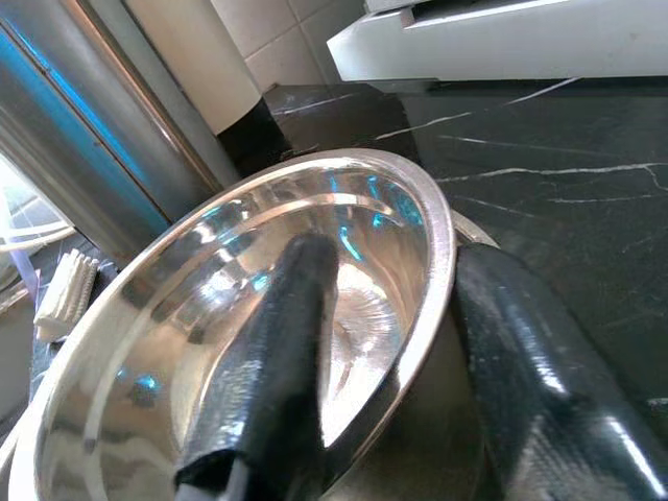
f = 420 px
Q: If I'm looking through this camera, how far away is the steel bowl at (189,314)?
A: 17.6 centimeters
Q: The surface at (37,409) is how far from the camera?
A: 13.0 centimeters
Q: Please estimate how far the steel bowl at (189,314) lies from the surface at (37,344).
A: 17.1 centimeters
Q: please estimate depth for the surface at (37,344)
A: 27.3 centimeters
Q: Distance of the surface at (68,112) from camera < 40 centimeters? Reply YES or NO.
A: YES
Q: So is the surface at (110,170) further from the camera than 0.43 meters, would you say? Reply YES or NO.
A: NO
